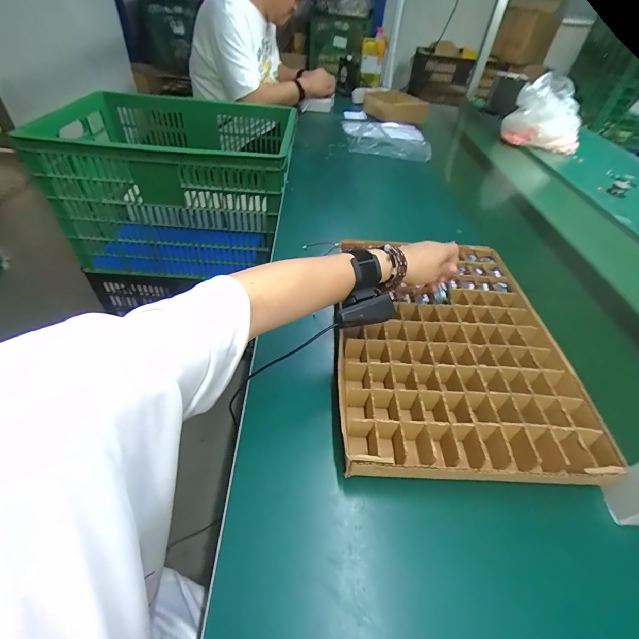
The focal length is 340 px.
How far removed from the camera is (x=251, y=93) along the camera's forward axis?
1116 mm

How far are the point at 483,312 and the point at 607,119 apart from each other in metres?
2.42

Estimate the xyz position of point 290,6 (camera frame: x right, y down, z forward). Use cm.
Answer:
(-9.0, -96.2, 103.3)

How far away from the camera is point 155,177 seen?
93.3 cm

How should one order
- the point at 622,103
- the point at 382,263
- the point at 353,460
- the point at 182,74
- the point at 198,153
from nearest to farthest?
the point at 353,460 → the point at 382,263 → the point at 198,153 → the point at 182,74 → the point at 622,103

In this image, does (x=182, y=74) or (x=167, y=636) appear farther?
(x=182, y=74)

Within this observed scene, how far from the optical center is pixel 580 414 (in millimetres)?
397

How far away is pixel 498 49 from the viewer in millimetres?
2046

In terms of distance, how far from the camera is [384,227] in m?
1.12

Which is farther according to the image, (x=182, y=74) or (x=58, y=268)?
(x=182, y=74)

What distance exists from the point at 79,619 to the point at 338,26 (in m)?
2.34

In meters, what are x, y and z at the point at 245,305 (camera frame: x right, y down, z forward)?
(-0.070, -0.013, 0.316)

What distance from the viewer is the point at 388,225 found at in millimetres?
1112

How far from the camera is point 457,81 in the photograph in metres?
2.07

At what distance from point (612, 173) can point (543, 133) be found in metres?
0.24

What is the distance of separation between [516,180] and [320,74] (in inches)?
30.89

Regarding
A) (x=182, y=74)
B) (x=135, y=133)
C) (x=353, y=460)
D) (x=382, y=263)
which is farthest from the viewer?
(x=182, y=74)

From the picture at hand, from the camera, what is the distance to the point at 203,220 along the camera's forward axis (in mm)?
931

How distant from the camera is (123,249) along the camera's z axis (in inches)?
40.20

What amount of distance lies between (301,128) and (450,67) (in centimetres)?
135.1

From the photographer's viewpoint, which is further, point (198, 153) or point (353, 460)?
point (198, 153)

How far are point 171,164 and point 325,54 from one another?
5.152ft

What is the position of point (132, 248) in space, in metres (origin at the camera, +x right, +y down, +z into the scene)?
(-0.570, -0.216, 1.021)
